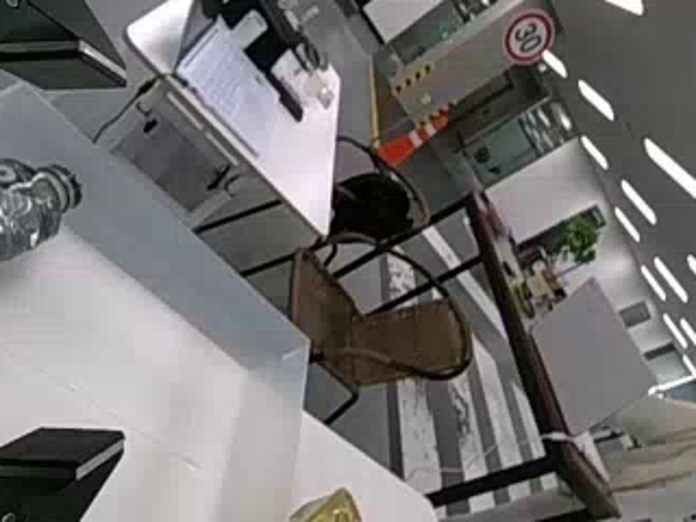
1. What is the depth value of the point seen at (x=68, y=185)?
It's about 36cm away.
2. Tell me how far into the scene the spot at (x=246, y=473) sits, measured from the camera.
Roughly 41cm.
3. Estimate the distance between the camera and the spot at (x=255, y=312).
Roughly 46cm.
4. How far away does the spot at (x=527, y=205) sit from the point where this was shot?
About 976cm from the camera.
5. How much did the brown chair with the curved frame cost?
The photo doesn't show what the chair cost, so I can't tell.
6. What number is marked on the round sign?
30
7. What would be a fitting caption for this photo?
Tilted view of an indoor workspace
